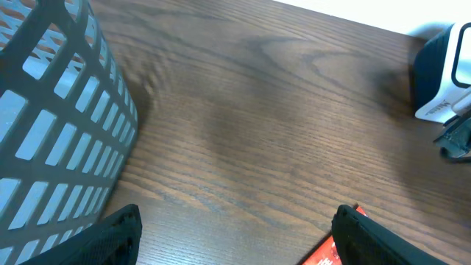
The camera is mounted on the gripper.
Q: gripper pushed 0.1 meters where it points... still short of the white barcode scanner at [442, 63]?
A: yes
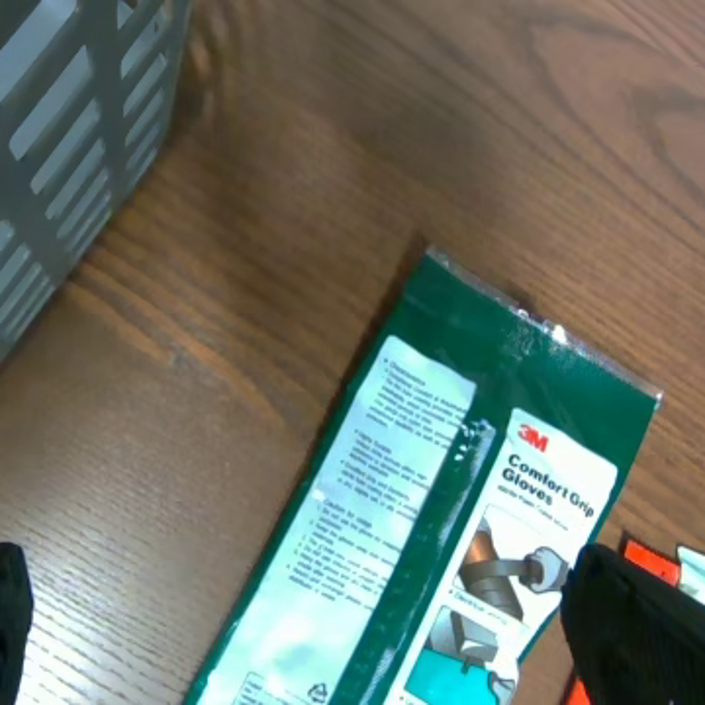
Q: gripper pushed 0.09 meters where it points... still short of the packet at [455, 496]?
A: yes
